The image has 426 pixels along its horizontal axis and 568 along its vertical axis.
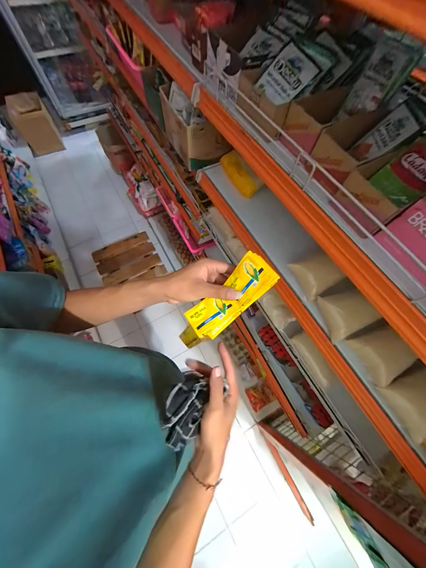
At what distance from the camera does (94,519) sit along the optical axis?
19.1cm

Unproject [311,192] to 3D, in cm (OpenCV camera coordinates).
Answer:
(15.0, -13.9, 31.2)

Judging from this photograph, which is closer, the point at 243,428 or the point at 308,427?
the point at 308,427

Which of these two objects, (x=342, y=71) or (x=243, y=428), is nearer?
(x=342, y=71)

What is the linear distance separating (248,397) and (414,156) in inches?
49.11

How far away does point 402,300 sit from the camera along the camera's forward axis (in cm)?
25.7

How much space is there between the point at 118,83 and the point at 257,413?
1975 millimetres

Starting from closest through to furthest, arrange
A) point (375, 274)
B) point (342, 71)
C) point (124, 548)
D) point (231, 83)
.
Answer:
point (124, 548) → point (375, 274) → point (342, 71) → point (231, 83)

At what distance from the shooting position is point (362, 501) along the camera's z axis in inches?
17.19

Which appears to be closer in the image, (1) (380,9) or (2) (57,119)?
(1) (380,9)

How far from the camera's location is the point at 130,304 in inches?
14.07

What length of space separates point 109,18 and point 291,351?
50.21 inches

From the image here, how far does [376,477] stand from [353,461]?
0.08m

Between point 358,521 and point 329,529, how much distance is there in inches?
47.26

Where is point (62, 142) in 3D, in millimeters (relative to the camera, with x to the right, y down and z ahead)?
(-1550, -1460, 2112)

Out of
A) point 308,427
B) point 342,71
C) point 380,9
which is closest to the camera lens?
point 380,9

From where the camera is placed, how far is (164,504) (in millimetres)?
277

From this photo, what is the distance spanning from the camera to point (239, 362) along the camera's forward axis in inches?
49.35

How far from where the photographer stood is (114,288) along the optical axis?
353 millimetres

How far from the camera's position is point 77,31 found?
149.4 cm

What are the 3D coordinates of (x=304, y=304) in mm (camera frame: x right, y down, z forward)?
(203, 45, 457)

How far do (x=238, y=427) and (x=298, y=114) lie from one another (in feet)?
4.77

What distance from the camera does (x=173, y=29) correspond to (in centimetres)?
52.3
